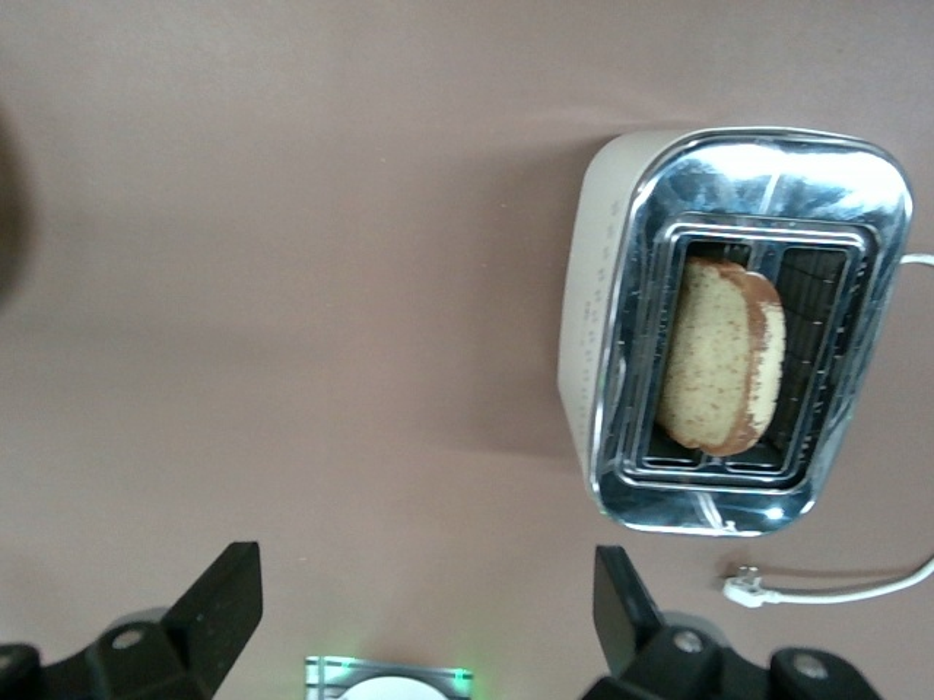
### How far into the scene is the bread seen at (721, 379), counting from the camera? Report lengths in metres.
Somewhere near 0.297 metres.

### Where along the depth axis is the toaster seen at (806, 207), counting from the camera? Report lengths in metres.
Estimated at 0.289 metres.

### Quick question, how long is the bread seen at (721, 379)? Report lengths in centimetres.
I'd say 10.2 centimetres.

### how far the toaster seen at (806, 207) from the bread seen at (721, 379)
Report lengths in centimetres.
~9.9 centimetres

